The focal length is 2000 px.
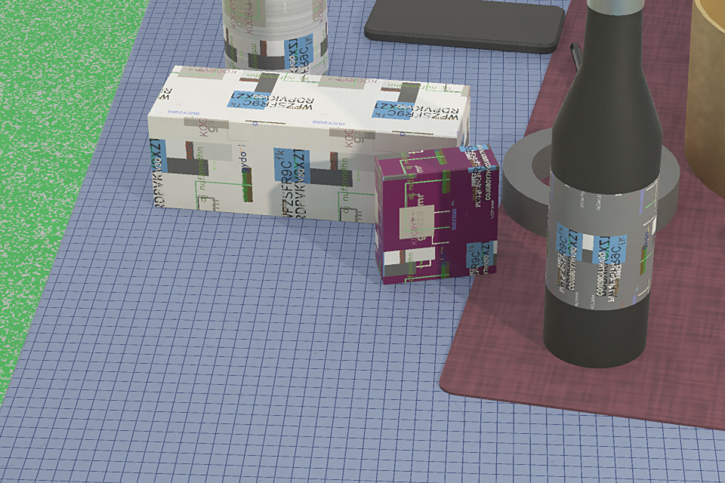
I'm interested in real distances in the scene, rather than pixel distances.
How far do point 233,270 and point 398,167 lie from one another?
5.05 inches

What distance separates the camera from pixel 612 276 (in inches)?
43.33

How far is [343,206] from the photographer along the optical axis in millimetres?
1267

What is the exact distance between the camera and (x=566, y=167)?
1077mm

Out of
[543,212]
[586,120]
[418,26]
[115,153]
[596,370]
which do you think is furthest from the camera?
[418,26]

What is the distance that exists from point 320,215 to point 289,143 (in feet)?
0.179

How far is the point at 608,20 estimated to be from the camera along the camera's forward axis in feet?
3.397

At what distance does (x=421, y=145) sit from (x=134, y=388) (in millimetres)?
244

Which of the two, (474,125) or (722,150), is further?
(474,125)

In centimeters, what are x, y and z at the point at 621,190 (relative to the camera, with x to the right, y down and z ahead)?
(13.9, -2.7, 107.2)

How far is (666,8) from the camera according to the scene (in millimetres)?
1530

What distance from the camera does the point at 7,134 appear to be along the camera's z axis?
2.774 meters

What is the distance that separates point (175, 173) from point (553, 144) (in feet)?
0.966

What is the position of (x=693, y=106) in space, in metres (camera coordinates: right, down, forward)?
(0.216, -0.088, 1.301)

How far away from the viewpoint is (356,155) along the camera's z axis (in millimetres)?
1246

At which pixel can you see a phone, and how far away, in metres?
[467, 24], 1.492 metres

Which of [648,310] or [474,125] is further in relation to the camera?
[474,125]

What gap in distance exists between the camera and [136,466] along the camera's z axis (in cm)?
106.6
